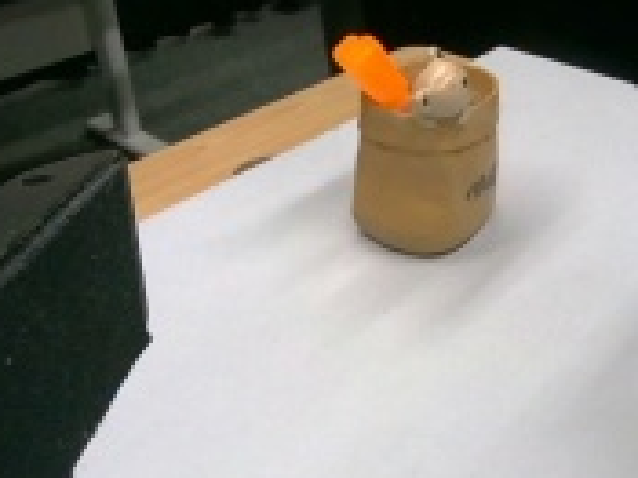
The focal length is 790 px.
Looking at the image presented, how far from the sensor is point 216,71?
239.2 centimetres

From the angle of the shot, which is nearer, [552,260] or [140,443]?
[140,443]

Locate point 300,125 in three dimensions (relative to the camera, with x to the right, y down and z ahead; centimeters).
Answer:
(-1.2, -8.4, 59.3)

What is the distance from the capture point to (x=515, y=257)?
407 mm

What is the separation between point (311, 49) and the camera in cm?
250.9

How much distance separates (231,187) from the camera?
490mm

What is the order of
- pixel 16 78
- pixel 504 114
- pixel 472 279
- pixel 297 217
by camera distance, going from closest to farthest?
pixel 472 279
pixel 297 217
pixel 504 114
pixel 16 78

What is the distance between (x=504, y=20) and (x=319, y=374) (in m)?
1.222

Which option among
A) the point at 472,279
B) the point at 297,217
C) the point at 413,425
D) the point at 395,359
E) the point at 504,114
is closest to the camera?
the point at 413,425

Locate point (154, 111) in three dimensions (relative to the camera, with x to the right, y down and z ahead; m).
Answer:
(-0.425, -0.339, 2.171)

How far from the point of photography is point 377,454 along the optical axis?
0.309m

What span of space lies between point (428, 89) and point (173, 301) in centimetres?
16.1

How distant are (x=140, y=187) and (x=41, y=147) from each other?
160.7 centimetres

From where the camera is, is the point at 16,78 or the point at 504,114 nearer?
the point at 504,114

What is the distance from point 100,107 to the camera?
2.216m

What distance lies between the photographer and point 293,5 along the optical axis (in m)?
2.829

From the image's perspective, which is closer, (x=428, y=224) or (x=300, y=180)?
(x=428, y=224)

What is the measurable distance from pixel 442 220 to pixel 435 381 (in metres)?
0.094

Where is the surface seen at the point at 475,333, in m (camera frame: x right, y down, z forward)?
(0.073, 0.044, 0.360)

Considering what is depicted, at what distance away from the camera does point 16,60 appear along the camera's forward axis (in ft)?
5.901

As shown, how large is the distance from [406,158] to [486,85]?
0.228ft

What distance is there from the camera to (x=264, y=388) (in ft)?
1.134

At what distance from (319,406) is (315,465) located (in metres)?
0.030
